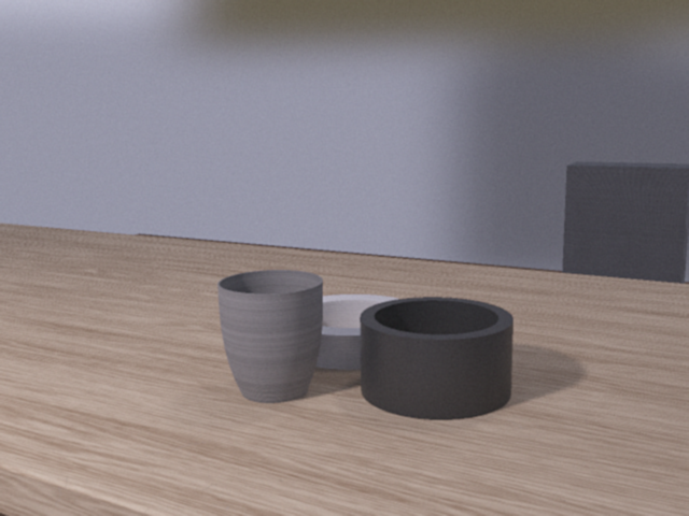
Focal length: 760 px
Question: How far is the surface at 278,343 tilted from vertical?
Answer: 5 deg

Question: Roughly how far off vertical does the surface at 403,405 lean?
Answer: 0 deg

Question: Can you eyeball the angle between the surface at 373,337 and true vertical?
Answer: 0 deg

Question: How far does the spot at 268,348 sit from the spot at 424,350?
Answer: 91 millimeters

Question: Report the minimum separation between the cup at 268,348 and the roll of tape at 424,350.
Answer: 23 millimeters

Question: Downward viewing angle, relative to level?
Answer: 12 deg

